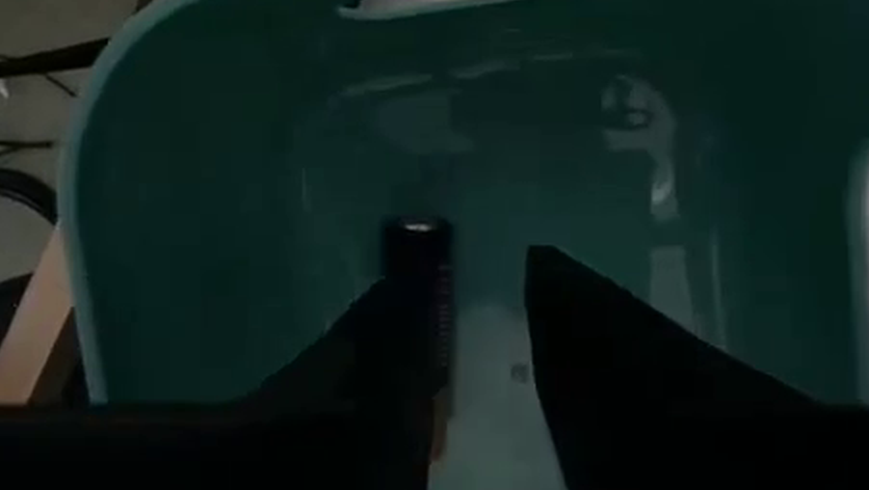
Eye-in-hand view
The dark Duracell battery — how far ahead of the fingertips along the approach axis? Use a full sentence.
Along the gripper's pointing direction, the dark Duracell battery lies ahead of the fingertips by 0.014 meters.
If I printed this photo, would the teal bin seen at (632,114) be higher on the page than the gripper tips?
Yes.
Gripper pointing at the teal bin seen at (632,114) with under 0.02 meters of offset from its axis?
no
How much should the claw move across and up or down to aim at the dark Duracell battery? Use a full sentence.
Getting the TCP in line with the dark Duracell battery takes 0.012 meters to the left and 0.001 meters up.
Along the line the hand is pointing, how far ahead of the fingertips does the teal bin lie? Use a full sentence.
Looking down the gripper's axis, the fingertips are behind the teal bin by 0.015 meters.
